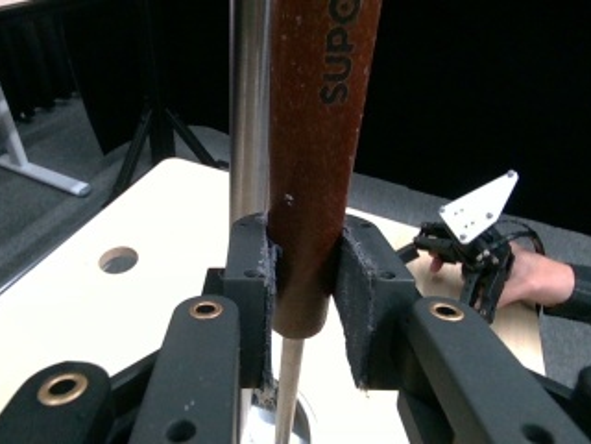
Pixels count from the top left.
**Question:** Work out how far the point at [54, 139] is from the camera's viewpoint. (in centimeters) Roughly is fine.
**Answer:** 190 cm.

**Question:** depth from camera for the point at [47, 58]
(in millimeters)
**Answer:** 2057 mm.

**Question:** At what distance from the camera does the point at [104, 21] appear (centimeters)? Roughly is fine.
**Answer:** 129 cm.

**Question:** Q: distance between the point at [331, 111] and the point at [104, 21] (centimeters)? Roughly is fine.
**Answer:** 152 cm.

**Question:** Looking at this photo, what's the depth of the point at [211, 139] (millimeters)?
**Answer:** 1992 mm.

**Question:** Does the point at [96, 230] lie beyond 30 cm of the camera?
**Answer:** Yes.

